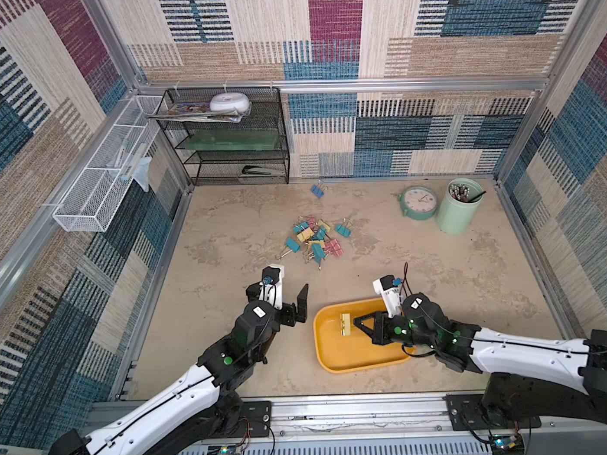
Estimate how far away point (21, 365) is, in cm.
60.1
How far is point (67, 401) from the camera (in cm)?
70.0
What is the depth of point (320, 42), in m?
0.875
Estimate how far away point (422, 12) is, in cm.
82.2
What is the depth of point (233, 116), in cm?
81.7
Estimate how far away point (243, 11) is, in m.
0.806
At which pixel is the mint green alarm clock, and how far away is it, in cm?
(416, 203), 112.5 cm
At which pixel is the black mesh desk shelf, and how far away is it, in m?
(234, 135), 1.091 m
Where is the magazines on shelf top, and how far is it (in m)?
(196, 111), 0.933 m
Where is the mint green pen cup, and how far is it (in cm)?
(456, 212), 99.0 cm
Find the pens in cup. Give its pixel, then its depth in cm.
(462, 193), 95.1 cm
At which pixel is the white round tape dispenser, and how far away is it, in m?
(225, 103), 0.913 m
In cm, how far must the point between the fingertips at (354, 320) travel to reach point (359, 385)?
15.9
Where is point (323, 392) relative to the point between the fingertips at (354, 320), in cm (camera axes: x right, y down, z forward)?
-7.5, 17.2, -0.3
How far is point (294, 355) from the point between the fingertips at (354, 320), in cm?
19.1
